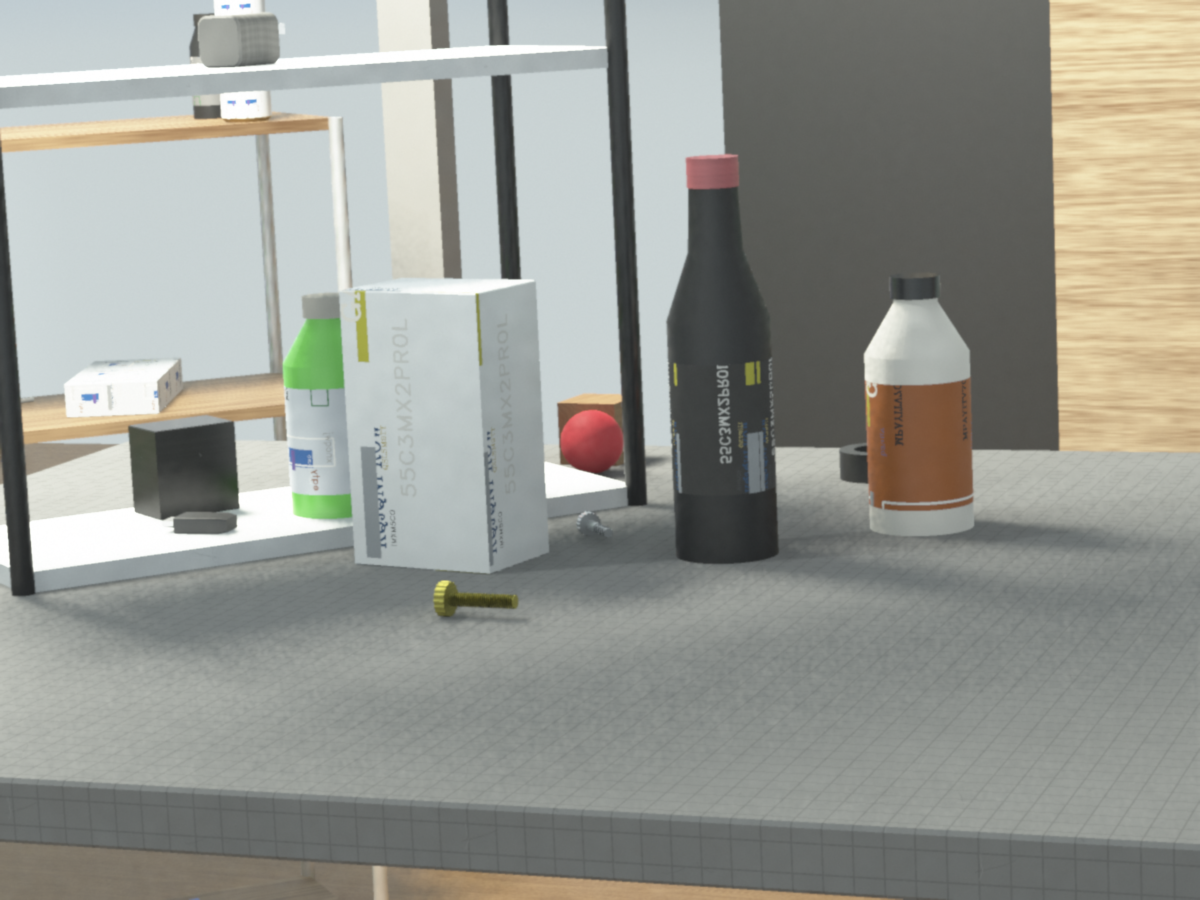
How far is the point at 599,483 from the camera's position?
1.991m

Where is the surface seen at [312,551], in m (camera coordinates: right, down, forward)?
(-0.173, 0.061, 1.871)

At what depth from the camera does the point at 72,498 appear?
6.889 ft

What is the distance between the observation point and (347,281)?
10.886ft

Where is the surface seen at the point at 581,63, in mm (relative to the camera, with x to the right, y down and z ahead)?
(-11, -240, 1922)

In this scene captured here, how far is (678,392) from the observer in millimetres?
1774

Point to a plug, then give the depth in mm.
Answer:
(239, 40), 1868 mm

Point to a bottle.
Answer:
[918, 416]

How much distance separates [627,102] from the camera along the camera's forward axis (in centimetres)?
193.4

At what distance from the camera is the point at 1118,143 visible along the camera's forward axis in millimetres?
3807

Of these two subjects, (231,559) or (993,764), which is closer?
(993,764)

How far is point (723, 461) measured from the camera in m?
1.767

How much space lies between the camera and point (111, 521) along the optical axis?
1.935 metres

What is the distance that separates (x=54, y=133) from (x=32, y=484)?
1.138m

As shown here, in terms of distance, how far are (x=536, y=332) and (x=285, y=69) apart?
0.215 metres

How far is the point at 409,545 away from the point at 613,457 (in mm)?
314

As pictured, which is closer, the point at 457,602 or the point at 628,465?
the point at 457,602

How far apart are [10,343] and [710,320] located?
1.300 feet
